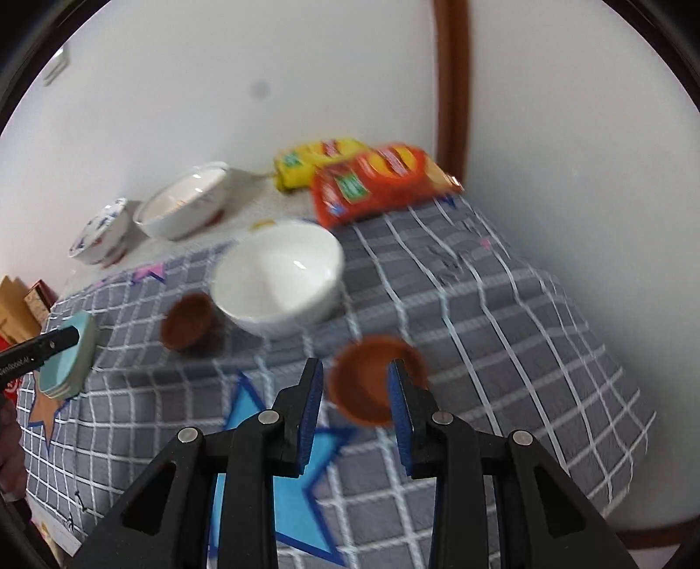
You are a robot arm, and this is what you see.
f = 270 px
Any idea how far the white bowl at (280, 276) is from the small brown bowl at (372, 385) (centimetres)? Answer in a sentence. The estimated distance from the small brown bowl at (372, 385) to the white bowl at (280, 276) is 14.3 cm.
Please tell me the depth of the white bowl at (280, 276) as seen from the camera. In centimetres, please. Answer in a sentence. The z-distance from the camera to the white bowl at (280, 276) is 26.7 cm.
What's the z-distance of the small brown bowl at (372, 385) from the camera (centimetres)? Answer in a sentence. From the viewpoint of this photo, the small brown bowl at (372, 385) is 20.1 cm away.
